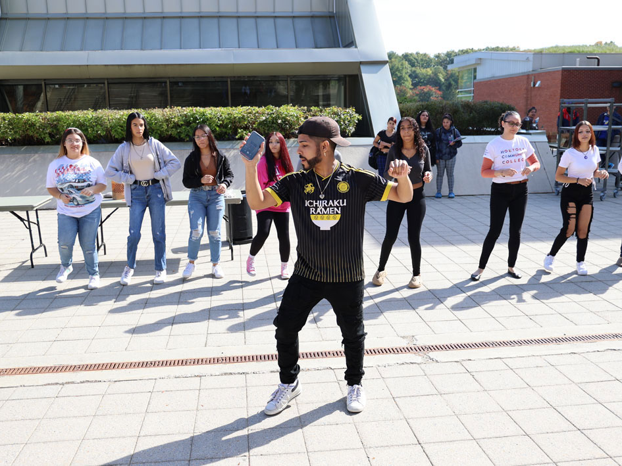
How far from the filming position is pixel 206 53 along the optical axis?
14335 mm

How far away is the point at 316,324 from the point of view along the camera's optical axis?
18.0 ft

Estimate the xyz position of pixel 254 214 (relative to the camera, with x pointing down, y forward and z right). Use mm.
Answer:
(-374, 11249, -1147)

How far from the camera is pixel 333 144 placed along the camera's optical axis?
360 centimetres

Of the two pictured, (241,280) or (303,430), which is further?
(241,280)

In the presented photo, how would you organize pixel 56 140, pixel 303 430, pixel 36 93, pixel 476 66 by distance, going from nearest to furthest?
pixel 303 430 → pixel 56 140 → pixel 36 93 → pixel 476 66

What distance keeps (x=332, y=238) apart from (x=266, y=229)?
3.33m

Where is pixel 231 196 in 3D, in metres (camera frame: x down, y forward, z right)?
(-0.51, 7.70, -1.11)

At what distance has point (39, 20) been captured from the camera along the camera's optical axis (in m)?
15.4

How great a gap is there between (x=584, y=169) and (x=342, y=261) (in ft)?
14.8

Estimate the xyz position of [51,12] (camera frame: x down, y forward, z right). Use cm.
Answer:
(-617, 1544, -726)

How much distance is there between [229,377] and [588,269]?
512 centimetres

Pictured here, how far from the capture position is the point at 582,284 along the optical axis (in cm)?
663

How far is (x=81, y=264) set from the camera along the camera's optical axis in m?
7.70

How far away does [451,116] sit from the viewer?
12252 millimetres

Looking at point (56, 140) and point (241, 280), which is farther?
point (56, 140)

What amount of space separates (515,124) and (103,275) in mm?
5422

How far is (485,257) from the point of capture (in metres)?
6.81

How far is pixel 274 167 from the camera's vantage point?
6615 millimetres

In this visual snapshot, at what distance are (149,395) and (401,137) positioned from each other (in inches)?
150

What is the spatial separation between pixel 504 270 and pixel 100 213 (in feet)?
16.9

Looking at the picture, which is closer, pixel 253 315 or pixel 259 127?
pixel 253 315

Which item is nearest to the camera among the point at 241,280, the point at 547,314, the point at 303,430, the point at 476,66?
the point at 303,430
